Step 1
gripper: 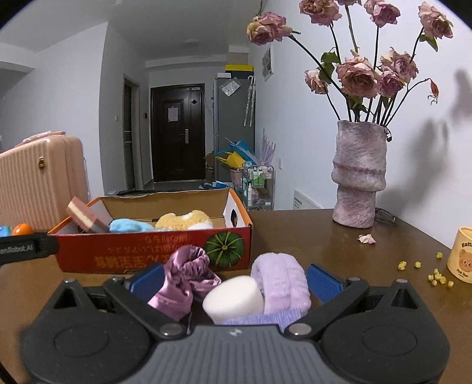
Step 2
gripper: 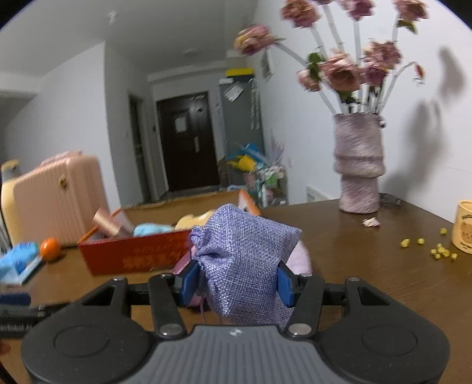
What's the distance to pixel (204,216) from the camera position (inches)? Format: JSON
{"value_in": 16.6}
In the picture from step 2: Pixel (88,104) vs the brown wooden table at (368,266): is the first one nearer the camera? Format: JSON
{"value": false}
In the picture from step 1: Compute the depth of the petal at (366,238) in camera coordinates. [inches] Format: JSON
{"value_in": 15.2}
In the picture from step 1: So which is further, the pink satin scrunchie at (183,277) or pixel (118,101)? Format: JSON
{"value": "pixel (118,101)"}
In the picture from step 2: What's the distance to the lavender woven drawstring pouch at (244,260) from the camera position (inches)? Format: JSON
{"value_in": 4.6}
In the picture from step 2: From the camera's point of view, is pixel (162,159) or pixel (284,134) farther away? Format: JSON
{"value": "pixel (162,159)"}
